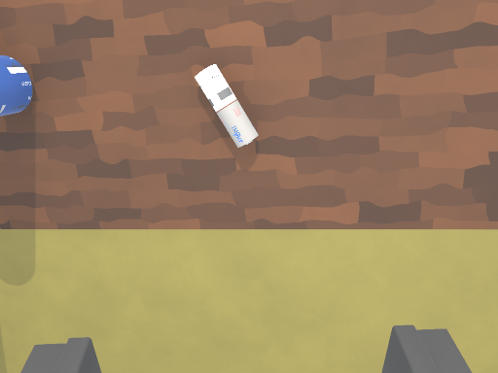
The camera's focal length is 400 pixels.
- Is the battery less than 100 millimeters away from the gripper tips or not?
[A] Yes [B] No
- [B] No
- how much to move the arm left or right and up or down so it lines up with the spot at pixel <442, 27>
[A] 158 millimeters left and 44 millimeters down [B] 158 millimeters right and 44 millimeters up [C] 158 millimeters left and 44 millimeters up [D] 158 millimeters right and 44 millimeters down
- [B] 158 millimeters right and 44 millimeters up
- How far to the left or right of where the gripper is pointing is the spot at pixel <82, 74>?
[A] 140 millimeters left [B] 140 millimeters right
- [A] 140 millimeters left
